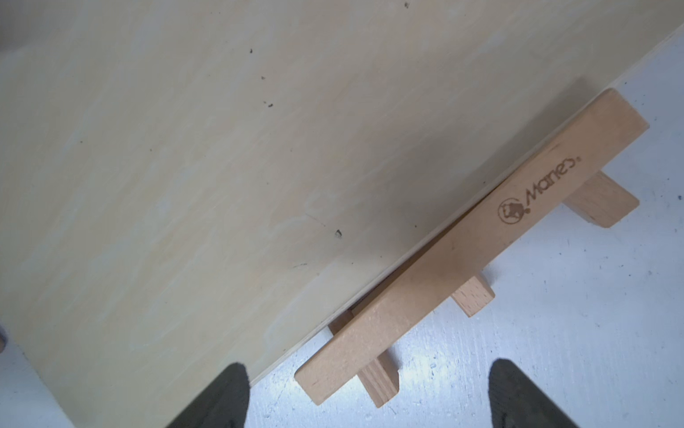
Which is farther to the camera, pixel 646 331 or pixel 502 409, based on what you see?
pixel 646 331

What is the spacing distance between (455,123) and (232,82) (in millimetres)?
127

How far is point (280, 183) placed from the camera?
17.1cm

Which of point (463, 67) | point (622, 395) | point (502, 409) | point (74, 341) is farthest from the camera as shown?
point (74, 341)

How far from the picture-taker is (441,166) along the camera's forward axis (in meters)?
0.152

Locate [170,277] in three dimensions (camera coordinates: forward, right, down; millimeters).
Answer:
(190, -109, 38)

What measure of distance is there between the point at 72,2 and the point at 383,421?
0.323 m

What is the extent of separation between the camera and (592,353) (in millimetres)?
167

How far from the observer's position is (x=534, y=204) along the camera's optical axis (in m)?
0.121

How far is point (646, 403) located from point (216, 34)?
30.7cm

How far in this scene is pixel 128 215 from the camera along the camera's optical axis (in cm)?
19.4

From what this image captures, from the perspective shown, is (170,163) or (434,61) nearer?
(434,61)

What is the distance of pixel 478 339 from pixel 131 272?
22.2cm

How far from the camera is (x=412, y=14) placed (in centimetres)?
14.8

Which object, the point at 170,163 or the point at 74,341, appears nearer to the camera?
the point at 170,163

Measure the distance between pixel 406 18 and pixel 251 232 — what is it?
13.7cm

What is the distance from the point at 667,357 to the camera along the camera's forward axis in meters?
0.161

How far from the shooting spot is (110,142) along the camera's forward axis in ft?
0.633

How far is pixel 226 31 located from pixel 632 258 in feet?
0.835

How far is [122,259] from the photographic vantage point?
0.197 meters

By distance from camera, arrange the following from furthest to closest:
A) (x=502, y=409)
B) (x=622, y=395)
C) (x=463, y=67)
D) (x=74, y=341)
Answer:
(x=74, y=341)
(x=622, y=395)
(x=463, y=67)
(x=502, y=409)

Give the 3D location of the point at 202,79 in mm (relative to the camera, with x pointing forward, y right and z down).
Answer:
(177, -84, -75)

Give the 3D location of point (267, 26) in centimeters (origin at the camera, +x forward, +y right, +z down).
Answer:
(16.6, -4.2, -10.0)
